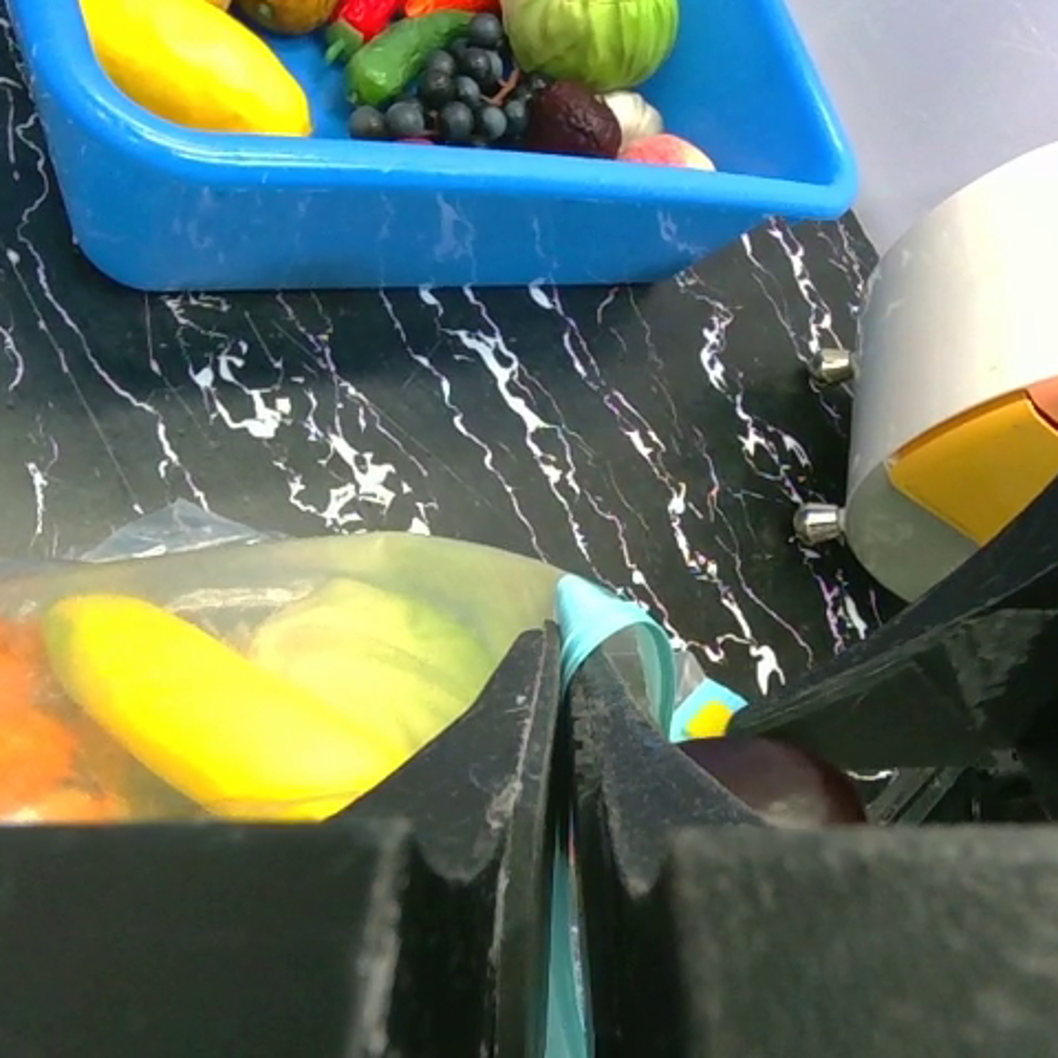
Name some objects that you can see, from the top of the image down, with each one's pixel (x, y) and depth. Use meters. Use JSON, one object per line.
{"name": "green cucumber", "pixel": [391, 60], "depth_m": 0.470}
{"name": "yellow banana", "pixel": [195, 65], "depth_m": 0.382}
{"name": "dark brown avocado", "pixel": [565, 117], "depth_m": 0.494}
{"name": "pink peach", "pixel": [664, 148], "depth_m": 0.520}
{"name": "blue plastic bin", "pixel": [155, 203], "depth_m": 0.329}
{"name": "yellow banana", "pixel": [243, 739], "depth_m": 0.228}

